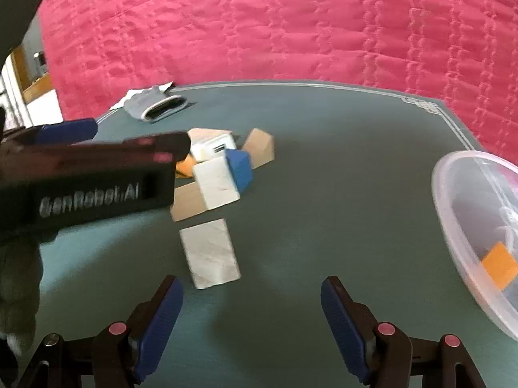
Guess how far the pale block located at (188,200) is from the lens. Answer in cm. 20.6 centimetres
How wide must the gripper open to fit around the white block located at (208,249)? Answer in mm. 31 millimetres
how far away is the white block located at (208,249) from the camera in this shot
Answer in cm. 15.8 centimetres
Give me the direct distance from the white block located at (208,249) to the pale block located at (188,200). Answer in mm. 64 millimetres
